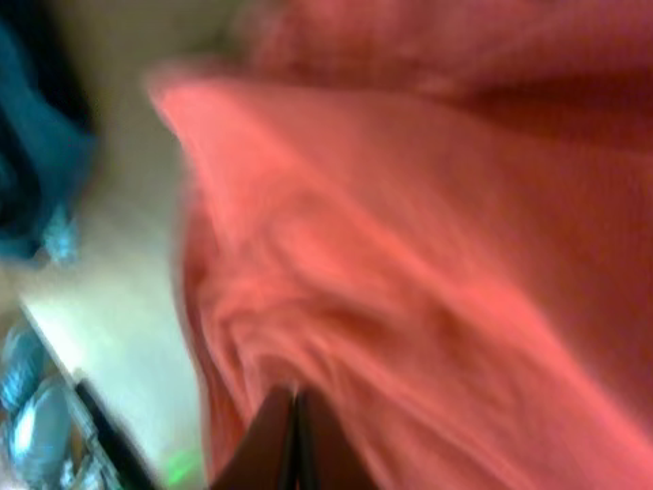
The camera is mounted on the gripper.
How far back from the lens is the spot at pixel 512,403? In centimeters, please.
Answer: 14.1 centimeters
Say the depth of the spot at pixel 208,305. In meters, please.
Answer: 0.228 meters
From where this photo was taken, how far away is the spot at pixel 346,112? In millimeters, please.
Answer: 144 millimeters
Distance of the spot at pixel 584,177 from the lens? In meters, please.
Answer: 0.112 meters
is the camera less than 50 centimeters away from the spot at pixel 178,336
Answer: Yep
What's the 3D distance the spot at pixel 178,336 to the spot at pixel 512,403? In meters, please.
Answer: 0.238 meters
